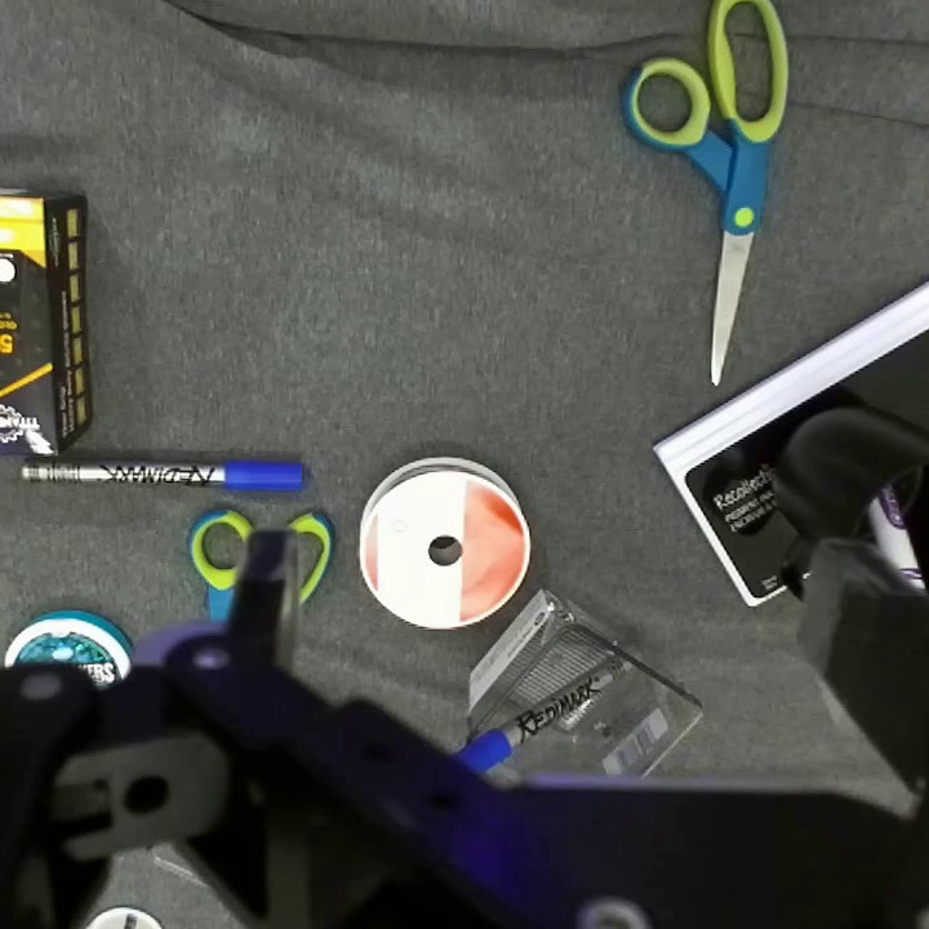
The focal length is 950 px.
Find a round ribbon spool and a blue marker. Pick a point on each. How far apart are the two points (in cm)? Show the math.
Round ribbon spool: pixel (444, 527), depth ≈ 55.6 cm
Blue marker: pixel (238, 475), depth ≈ 55.2 cm
Gap across the image ≈ 12.4 cm
Depth gap = 55.6 - 55.2 = 0.4 cm
Straight-line distance = √(gap across the image² + depth gap²) = √(12.4² + 0.4²) = 12.4 cm
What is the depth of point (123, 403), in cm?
55.3
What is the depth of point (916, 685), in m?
0.129
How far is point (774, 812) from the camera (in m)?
0.093
